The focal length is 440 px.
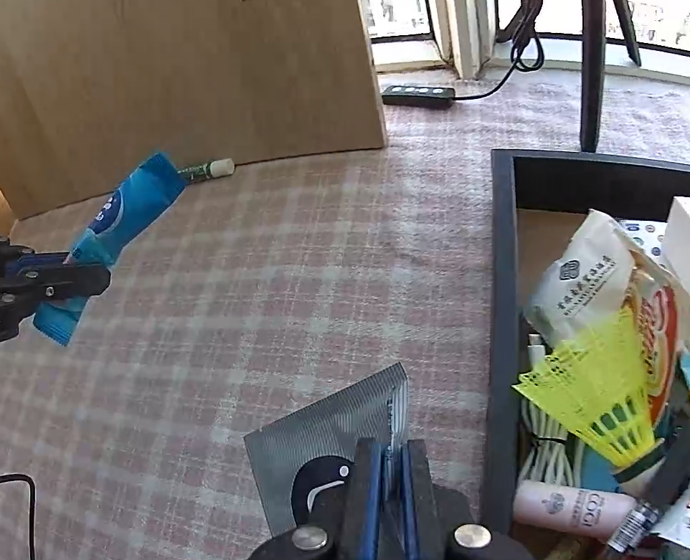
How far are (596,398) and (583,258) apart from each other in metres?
0.085

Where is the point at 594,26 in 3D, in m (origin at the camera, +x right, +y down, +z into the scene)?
(0.172, -0.193, 0.246)

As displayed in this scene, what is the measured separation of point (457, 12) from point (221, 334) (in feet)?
1.095

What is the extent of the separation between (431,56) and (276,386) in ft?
1.158

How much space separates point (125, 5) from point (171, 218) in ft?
0.678

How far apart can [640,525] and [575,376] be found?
0.066 m

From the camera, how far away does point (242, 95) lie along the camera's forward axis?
34.5 cm

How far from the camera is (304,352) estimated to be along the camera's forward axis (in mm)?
269

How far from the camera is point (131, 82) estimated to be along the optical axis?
13.74 inches

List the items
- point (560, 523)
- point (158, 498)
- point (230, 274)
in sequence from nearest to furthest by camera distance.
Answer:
point (560, 523) → point (158, 498) → point (230, 274)

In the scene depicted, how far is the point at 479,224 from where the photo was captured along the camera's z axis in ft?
0.952

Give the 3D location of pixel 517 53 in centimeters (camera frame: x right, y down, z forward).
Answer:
(13.1, -18.6, 30.2)

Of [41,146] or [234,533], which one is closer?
[234,533]

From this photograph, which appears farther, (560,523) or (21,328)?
(21,328)

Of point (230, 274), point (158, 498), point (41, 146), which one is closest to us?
point (158, 498)

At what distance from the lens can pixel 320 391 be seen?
9.90 inches

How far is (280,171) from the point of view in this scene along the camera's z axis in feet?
1.239

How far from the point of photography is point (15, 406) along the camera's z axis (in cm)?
32.4

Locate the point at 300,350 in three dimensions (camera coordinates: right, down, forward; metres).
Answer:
(-0.028, 0.043, 0.271)

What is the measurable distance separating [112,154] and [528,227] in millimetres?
407

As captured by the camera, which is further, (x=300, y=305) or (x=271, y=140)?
(x=271, y=140)

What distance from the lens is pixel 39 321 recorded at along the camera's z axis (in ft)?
0.635

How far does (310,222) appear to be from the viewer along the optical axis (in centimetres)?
33.1
